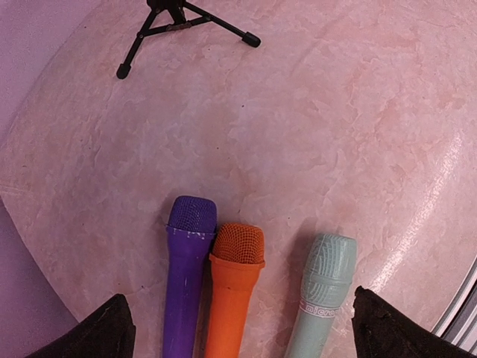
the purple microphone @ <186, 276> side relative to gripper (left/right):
left
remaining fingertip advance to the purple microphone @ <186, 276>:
9.9 cm
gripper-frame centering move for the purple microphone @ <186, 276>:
4.8 cm to the left; 8.8 cm down
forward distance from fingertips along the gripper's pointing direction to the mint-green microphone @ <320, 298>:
7.0 cm
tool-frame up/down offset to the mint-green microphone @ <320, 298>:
8.8 cm down
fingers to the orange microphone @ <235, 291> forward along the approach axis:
8.4 cm
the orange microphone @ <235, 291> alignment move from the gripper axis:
0.4 cm to the left; 8.9 cm down
